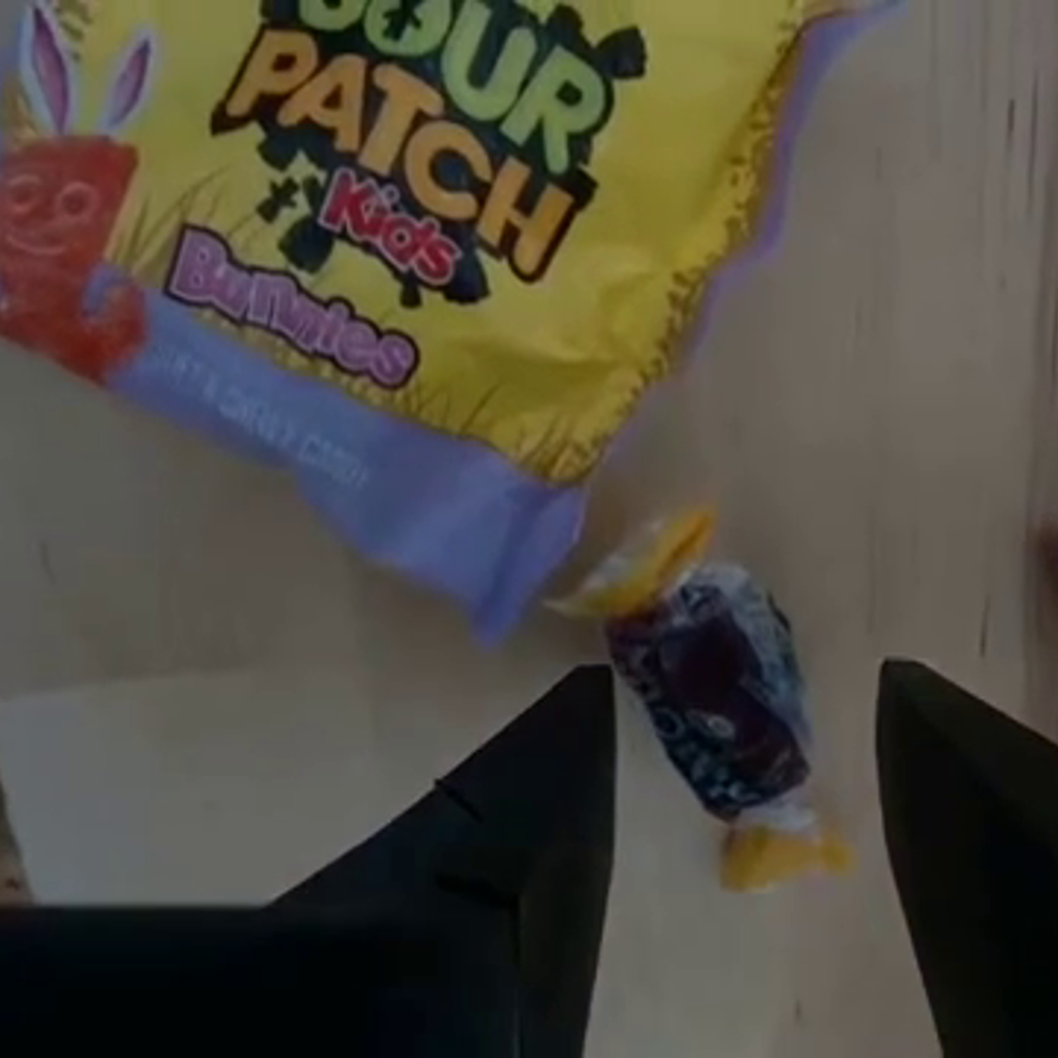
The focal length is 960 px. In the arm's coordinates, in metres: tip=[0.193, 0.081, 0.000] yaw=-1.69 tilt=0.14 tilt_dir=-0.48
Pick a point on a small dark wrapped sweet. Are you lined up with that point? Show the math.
Small dark wrapped sweet: at (712, 697)
Spot straight below the gripper: (726, 695)
Gap right in the picture ≈ -0.002 m
Gap up in the picture ≈ 0.001 m
Picture right, in the arm's axes = (cos(yaw), sin(yaw)) = (cos(-1.69), sin(-1.69)) = (-0.119, -0.993)
Picture up, in the arm's axes = (-sin(yaw), cos(yaw)) = (0.993, -0.119)
Move = gap right × picture right + gap up × picture up = -0.002 × (-0.119, -0.993) + 0.001 × (0.993, -0.119) = (0.001, 0.002) m
Target = tip + move = (0.193, 0.081) + (0.001, 0.002) = (0.194, 0.083) m
Length of the move = √(0.001² + 0.002²) = 0.002 m
Lined up (within 0.02 m)? 0.002 < 0.02, so yes
